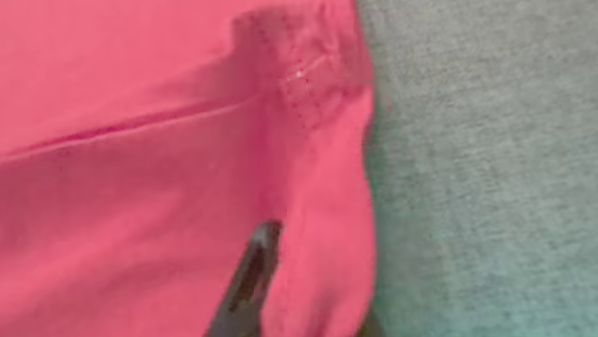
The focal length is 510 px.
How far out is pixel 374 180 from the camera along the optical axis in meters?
0.104

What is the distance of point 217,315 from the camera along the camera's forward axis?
7.9 centimetres

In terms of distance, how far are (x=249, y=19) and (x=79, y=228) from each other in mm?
57

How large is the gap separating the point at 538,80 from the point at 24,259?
0.115 m

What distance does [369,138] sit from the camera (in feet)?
0.362

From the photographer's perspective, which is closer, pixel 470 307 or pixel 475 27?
pixel 470 307

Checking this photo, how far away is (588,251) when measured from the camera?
8.9 cm

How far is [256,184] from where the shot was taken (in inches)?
4.08

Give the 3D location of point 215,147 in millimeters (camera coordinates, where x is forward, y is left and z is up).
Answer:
(105, 17, 4)

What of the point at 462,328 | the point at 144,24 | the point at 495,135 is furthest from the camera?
the point at 144,24

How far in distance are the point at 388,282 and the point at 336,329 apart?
2.0 cm

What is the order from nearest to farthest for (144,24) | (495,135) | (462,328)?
(462,328), (495,135), (144,24)

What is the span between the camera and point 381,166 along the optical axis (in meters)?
0.106

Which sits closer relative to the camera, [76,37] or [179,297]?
[179,297]

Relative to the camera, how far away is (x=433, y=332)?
3.37 inches

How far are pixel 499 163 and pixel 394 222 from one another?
2.4 cm

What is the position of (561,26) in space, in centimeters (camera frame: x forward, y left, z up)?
(11.9, -6.0, 3.2)

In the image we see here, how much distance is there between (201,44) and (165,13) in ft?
0.075

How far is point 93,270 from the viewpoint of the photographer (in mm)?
97

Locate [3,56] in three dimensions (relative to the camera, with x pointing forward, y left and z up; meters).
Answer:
(0.149, 0.086, 0.033)

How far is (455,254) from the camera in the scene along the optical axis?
0.093 meters

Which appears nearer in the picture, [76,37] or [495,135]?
[495,135]
